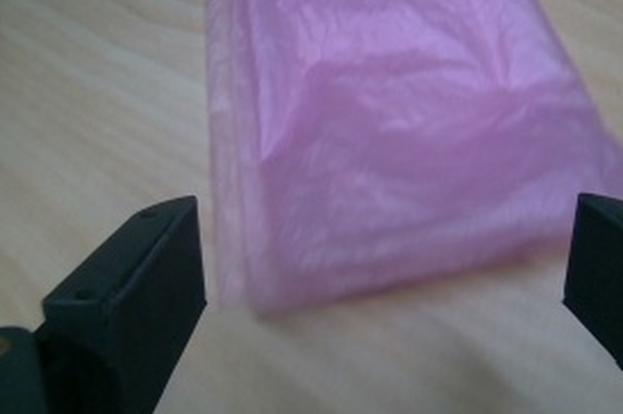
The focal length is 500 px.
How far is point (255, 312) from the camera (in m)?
0.126
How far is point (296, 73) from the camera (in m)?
0.167
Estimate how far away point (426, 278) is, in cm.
13.2
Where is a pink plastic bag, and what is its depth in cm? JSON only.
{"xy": [412, 139], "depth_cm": 15.4}
